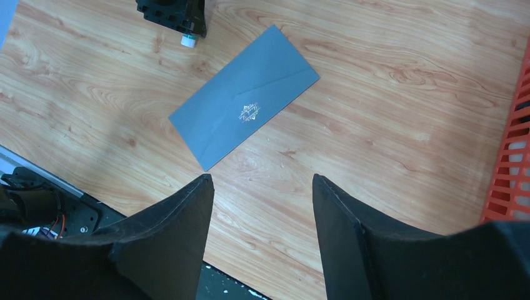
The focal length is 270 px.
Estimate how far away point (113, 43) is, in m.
0.462
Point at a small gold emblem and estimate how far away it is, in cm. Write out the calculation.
Position in the image: (249, 112)
Edges: (245, 121), (253, 103)
Size in pixels = sqrt((253 - 245)^2 + (121 - 103)^2) = 20 px
Real size ≈ 3.0 cm
Depth = focal length * real size / size in pixels = 270 * 3.0 / 20 = 40.5 cm
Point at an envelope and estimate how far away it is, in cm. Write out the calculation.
Position in the image: (269, 74)
Edges: (186, 142), (297, 50)
Size in pixels = sqrt((297 - 186)^2 + (142 - 50)^2) = 144 px
Real size ≈ 21.9 cm
Depth = focal length * real size / size in pixels = 270 * 21.9 / 144 = 41.1 cm
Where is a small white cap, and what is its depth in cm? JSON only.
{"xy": [188, 40], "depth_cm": 42.0}
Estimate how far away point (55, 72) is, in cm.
48.7
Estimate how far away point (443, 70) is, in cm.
34.9
